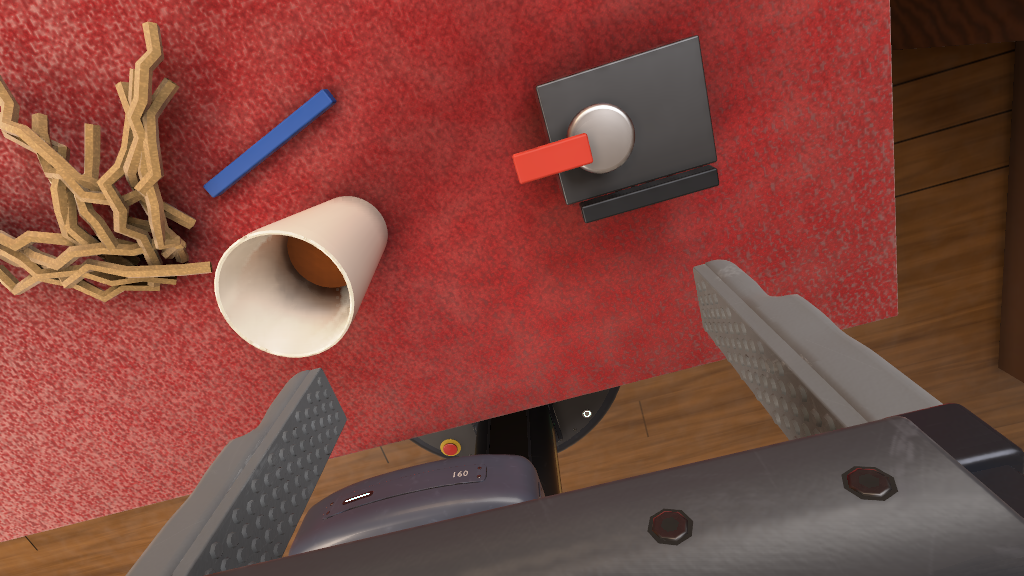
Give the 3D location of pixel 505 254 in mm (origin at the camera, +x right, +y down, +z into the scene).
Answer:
(-7, -34, 528)

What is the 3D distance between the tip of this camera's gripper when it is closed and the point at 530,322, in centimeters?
40.2

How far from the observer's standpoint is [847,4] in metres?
0.45

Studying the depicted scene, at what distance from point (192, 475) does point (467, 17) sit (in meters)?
0.60

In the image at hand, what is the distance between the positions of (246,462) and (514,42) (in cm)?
42.6

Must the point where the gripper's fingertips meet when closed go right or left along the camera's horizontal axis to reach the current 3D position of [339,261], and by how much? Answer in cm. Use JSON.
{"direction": "left", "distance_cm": 11.7}

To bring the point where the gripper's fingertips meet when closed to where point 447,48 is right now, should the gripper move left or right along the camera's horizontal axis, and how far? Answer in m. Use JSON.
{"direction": "left", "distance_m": 0.055}

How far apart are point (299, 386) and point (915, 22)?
4.064 ft

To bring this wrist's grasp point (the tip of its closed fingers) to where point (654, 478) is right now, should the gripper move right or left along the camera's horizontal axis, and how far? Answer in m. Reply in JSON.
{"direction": "right", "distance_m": 0.018}

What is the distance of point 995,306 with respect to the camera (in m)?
1.38

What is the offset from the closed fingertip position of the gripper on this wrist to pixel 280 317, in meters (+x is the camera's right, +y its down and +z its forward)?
(-0.183, 0.006, 0.261)

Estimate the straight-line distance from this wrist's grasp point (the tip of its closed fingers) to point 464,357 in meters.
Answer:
0.42

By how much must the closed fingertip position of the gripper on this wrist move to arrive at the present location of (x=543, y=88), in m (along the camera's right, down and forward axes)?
(0.026, -0.175, 0.259)

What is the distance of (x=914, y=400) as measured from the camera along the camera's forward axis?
7.9cm

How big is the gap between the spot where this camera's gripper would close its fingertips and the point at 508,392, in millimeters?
445

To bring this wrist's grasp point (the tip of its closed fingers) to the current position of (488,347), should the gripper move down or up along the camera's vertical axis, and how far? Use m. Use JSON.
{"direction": "down", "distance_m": 0.047}

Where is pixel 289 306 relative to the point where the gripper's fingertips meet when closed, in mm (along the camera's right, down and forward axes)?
(-182, -2, 278)

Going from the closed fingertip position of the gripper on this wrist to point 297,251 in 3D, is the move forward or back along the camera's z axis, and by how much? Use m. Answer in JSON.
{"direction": "forward", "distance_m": 0.298}

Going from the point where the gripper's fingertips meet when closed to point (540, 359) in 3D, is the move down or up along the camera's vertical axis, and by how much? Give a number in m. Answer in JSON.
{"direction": "down", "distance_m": 0.061}

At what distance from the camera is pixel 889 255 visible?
1.740ft
